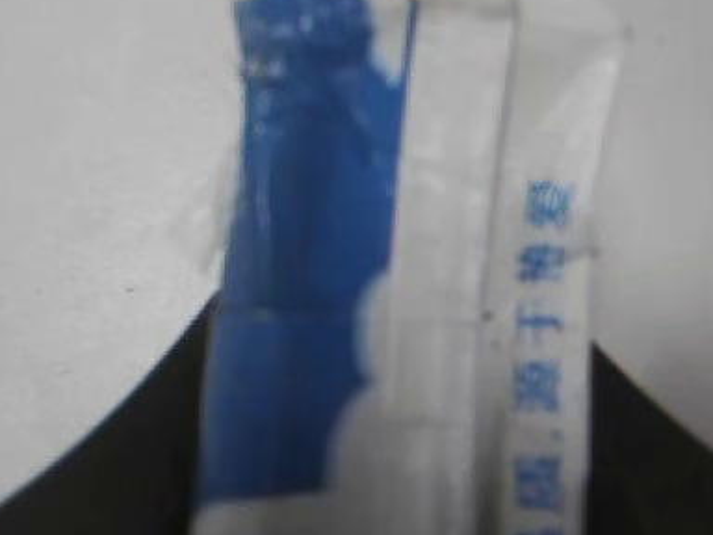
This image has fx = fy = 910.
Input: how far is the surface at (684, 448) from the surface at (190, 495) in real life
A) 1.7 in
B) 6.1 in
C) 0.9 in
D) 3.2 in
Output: A)
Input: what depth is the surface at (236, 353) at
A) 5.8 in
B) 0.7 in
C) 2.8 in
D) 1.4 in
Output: C)
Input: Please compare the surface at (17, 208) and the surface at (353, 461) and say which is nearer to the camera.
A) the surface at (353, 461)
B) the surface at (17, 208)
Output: A)
